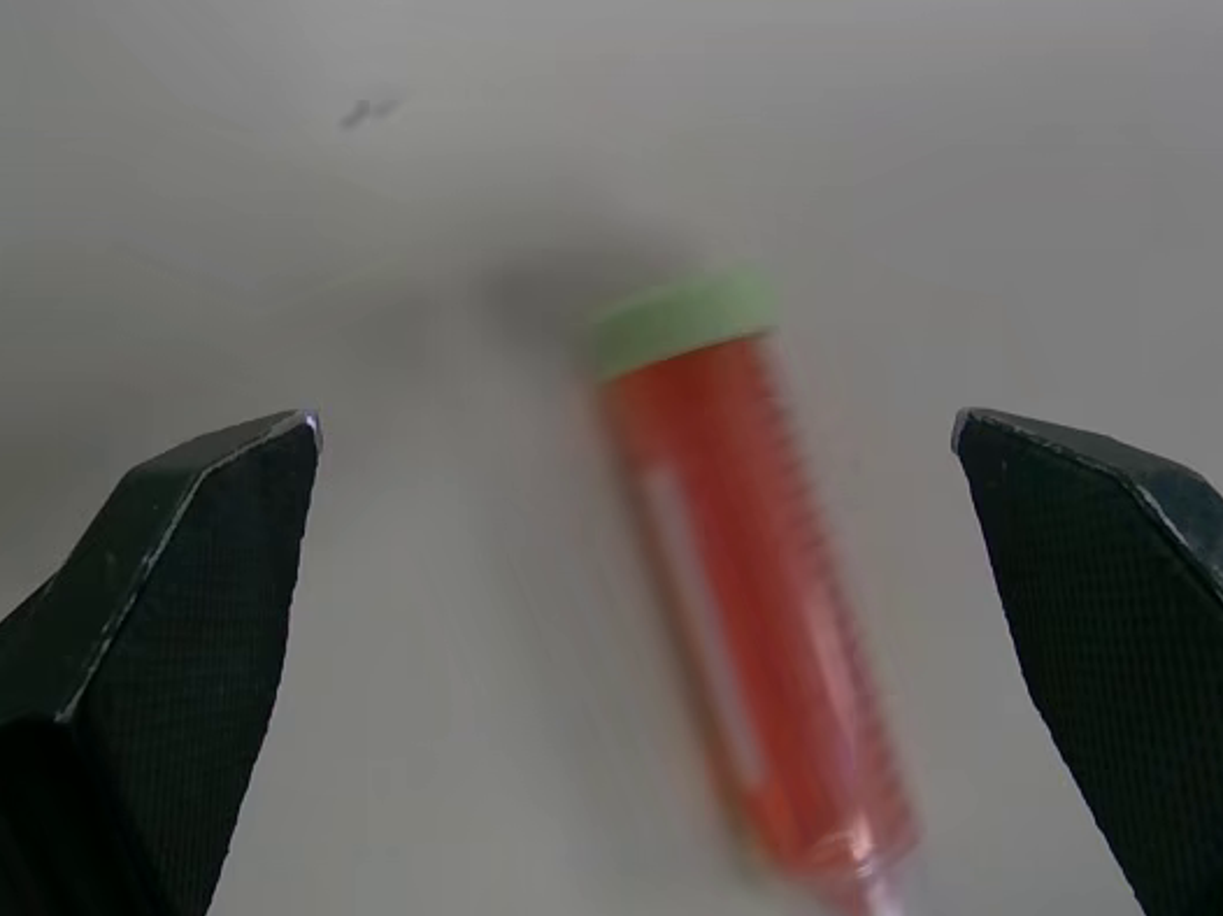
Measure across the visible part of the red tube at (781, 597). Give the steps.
Actual size ~ 3.2 cm
Edge pixels: (674, 627), (840, 581)
Size in the image = sqrt((840 - 674)**2 + (627 - 581)**2) = 172 px
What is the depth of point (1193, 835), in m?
0.064
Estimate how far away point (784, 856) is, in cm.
15.6
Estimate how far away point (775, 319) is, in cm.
17.1
